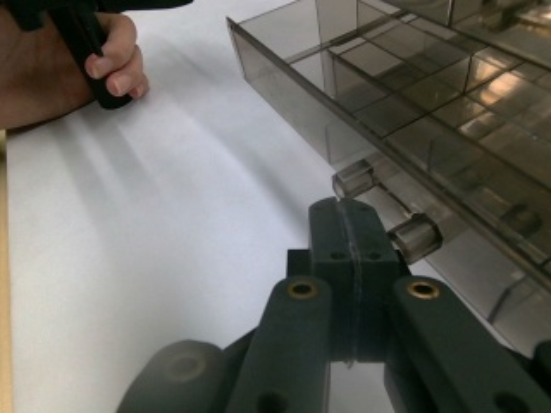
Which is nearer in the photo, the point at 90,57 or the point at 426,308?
the point at 426,308

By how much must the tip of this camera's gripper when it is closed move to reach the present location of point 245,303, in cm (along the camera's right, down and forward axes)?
(-3.0, 3.2, 4.0)

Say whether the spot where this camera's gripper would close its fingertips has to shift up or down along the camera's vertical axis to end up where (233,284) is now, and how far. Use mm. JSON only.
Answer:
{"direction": "down", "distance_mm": 26}

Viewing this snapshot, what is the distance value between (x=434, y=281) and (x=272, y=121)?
169 millimetres

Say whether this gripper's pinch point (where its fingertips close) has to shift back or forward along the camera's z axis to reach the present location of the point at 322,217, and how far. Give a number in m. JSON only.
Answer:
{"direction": "back", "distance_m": 0.018}

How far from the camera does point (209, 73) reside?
0.900 ft

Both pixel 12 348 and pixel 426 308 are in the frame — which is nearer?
pixel 426 308

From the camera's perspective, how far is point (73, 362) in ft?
0.499

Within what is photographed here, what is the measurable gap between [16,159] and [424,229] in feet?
0.870

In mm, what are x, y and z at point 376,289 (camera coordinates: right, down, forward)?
(20, 17, 74)

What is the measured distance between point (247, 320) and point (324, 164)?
87 mm

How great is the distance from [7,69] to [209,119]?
12.5 cm

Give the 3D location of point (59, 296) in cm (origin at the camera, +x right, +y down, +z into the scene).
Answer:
(-9.6, 4.0, 17.4)

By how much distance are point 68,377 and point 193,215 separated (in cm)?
8.2

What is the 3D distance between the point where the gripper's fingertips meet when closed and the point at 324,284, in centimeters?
4.2

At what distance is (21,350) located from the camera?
0.161 meters

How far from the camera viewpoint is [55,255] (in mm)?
191

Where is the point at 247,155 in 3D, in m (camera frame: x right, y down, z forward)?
(-0.015, -0.028, 0.208)

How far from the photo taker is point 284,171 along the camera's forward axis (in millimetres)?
194

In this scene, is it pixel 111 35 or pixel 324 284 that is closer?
pixel 324 284

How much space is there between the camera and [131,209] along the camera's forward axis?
0.200 m

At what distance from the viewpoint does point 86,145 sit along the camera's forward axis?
0.247 meters

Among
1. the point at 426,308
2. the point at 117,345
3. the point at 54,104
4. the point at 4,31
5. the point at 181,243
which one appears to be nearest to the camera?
the point at 426,308

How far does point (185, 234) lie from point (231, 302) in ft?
0.148

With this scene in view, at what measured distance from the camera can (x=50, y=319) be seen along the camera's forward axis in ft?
0.549

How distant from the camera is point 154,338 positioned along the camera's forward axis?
15.1 cm

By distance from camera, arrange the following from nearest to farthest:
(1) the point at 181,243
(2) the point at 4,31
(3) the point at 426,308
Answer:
(3) the point at 426,308, (1) the point at 181,243, (2) the point at 4,31
